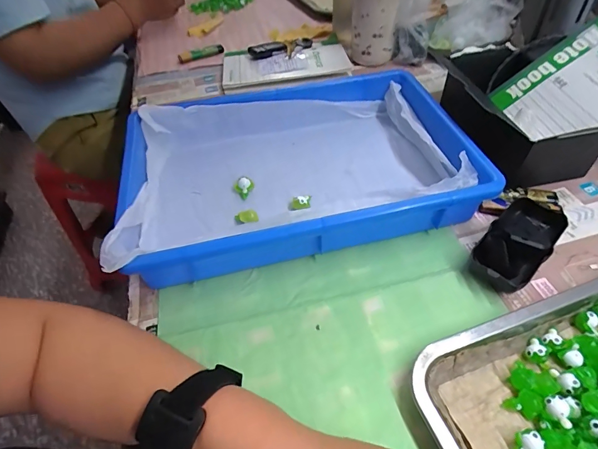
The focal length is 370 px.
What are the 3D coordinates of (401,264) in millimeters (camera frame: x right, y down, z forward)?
(100, 39, 362)

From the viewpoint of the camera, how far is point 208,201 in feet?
1.44

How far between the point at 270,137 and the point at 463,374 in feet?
1.18

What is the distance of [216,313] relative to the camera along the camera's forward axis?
334 mm

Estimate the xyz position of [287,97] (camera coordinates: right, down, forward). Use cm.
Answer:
(-1.5, -17.2, 50.3)

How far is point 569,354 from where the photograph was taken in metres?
0.28

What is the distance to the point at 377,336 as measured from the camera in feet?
1.03

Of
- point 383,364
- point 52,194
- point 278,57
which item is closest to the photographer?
point 383,364

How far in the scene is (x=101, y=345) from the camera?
0.27m

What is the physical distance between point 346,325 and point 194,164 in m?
0.29

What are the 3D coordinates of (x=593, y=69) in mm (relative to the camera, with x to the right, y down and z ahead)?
(323, -169, 406)

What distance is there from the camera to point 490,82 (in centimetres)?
49.5

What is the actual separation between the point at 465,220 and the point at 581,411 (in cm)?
19.1

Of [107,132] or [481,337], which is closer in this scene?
[481,337]

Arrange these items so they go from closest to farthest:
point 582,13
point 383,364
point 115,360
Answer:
point 115,360 < point 383,364 < point 582,13

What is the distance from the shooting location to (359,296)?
34.1 cm

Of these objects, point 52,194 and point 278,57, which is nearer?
point 278,57

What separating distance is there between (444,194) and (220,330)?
0.23 metres

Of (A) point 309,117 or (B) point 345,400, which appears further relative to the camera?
(A) point 309,117

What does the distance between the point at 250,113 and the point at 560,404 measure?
433 mm

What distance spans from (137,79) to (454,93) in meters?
0.55

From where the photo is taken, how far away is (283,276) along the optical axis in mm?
360

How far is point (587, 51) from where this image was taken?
0.42m
